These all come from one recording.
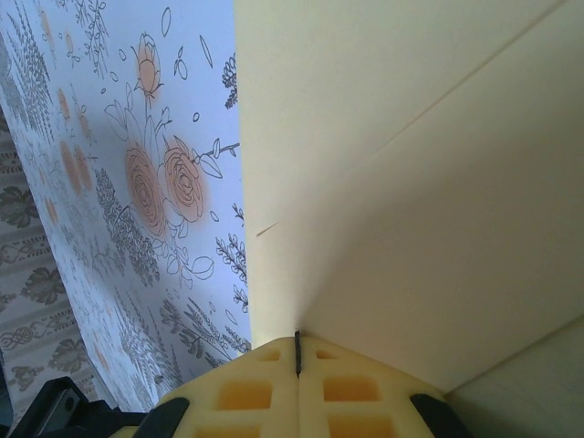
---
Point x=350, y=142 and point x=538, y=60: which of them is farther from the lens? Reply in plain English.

Point x=350, y=142 is further away.

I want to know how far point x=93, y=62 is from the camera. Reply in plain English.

The depth is 15.5 cm.

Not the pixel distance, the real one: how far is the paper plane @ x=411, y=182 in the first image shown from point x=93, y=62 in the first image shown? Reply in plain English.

About 15.8 cm, straight-line.

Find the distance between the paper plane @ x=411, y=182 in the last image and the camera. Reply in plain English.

Looks like 5.8 cm.

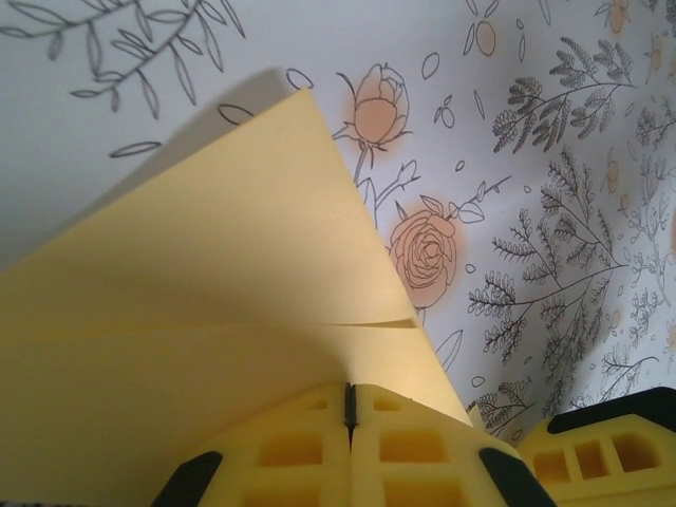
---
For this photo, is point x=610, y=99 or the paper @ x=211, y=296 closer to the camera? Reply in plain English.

The paper @ x=211, y=296 is closer to the camera.

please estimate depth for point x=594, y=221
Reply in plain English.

Maybe 16.8 cm.

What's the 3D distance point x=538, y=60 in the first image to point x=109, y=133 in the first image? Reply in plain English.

Estimated: 17.2 cm.

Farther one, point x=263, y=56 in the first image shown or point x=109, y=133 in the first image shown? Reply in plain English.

Point x=109, y=133 in the first image shown.

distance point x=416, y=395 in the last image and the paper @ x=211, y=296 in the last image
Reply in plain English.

I'd say 6.5 cm.

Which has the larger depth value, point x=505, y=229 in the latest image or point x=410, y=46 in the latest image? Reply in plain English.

It's point x=505, y=229 in the latest image.

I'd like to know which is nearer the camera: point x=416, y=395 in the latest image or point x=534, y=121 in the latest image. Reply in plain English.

Point x=416, y=395 in the latest image, I think.

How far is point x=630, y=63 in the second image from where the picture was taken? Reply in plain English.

Around 17.6 cm.

